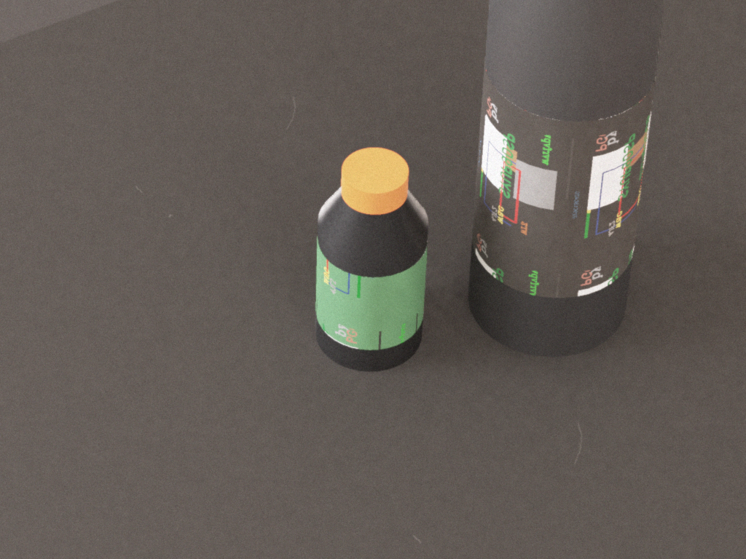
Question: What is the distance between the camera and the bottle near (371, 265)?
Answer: Maybe 4.4 feet.

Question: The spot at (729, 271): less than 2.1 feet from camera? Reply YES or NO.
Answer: NO

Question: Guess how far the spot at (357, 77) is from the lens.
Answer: About 5.1 feet from the camera.

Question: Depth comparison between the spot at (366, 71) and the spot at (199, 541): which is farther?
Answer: Farther: the spot at (366, 71)

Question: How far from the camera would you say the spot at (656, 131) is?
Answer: The camera is 5.0 feet from the spot at (656, 131).

